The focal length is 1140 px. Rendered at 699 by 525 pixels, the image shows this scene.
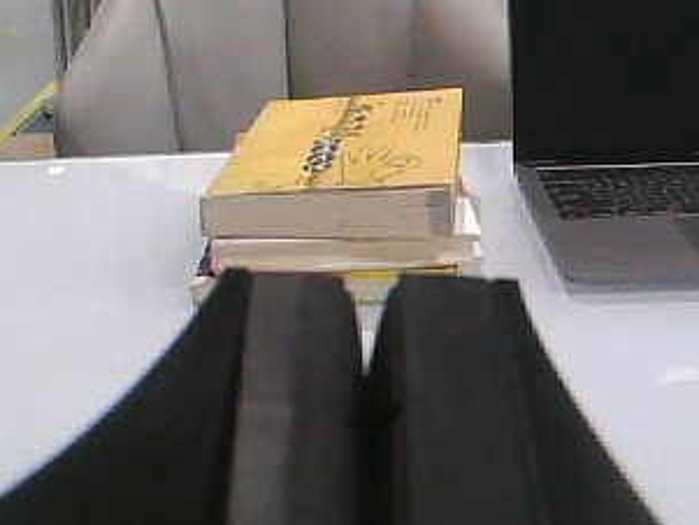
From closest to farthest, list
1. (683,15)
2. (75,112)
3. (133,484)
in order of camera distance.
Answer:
(133,484), (683,15), (75,112)

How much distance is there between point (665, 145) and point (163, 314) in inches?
15.81

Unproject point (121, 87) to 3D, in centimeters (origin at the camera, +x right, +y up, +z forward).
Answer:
(-22.1, 16.9, 109.7)

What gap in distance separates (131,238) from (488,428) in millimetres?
698

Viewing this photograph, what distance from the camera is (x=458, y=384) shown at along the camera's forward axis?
98mm

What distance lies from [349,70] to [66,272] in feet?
1.830

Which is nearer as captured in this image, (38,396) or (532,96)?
(38,396)

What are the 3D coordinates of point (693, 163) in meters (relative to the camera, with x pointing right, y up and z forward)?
(0.252, 0.072, 0.831)

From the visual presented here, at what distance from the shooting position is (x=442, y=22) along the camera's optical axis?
1.161m

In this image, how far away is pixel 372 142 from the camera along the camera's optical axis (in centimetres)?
71.7

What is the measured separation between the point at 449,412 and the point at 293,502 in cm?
1.5

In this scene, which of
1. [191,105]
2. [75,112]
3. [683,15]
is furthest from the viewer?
[191,105]

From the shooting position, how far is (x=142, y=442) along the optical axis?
0.088m

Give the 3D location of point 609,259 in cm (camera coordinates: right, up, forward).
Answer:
(15.4, 0.2, 67.9)

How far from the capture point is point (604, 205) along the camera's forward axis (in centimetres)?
75.8

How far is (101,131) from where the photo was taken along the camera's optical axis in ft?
3.528

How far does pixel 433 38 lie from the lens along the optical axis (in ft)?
3.837

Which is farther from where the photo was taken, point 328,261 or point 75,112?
point 75,112

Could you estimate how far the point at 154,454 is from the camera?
8.6cm

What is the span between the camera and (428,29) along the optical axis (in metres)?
1.174

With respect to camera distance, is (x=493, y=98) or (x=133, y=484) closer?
(x=133, y=484)

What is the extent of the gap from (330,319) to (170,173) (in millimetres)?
799

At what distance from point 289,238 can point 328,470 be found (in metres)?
0.568
